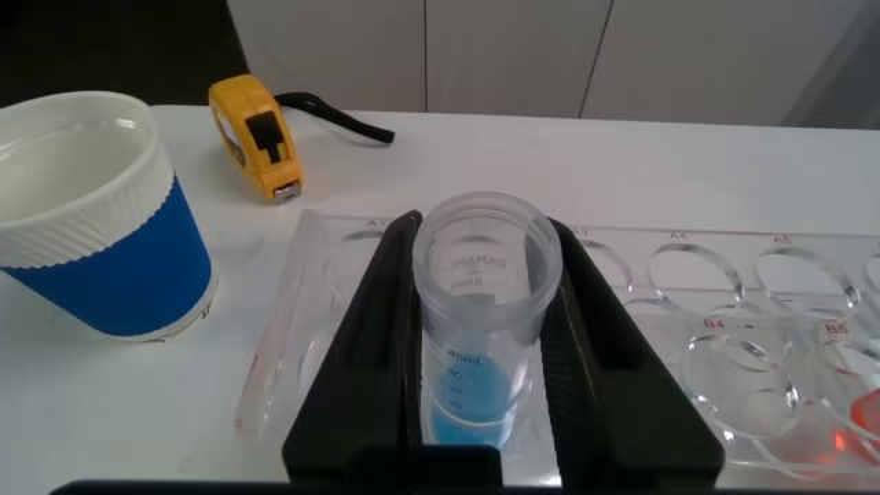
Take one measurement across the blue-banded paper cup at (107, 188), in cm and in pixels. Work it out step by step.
Physical size: about 10.4 cm
Edges: (107, 92), (107, 334)
Size in pixels = 334 - 92 = 242 px
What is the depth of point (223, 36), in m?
2.028
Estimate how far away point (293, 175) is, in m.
0.263
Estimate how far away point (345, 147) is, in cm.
30.0
